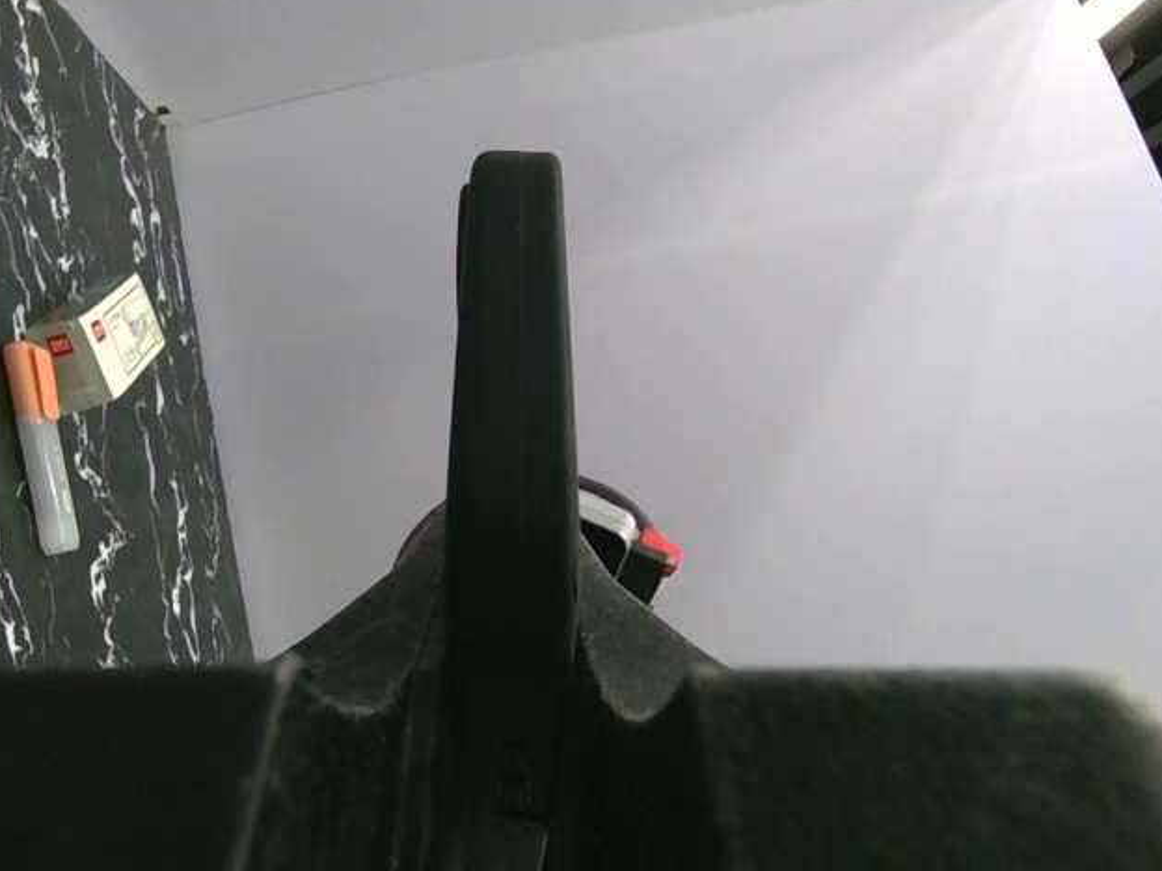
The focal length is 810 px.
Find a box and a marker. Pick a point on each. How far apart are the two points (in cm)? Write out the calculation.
Box: pixel (97, 335), depth ≈ 47.7 cm
Marker: pixel (27, 358), depth ≈ 43.2 cm
Gap across the image ≈ 2.3 cm
Depth gap = 47.7 - 43.2 = 4.5 cm
Straight-line distance = √(gap across the image² + depth gap²) = √(2.3² + 4.5²) = 5.1 cm
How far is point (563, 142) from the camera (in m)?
0.825
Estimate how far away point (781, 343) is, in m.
0.791
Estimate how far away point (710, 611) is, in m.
0.754
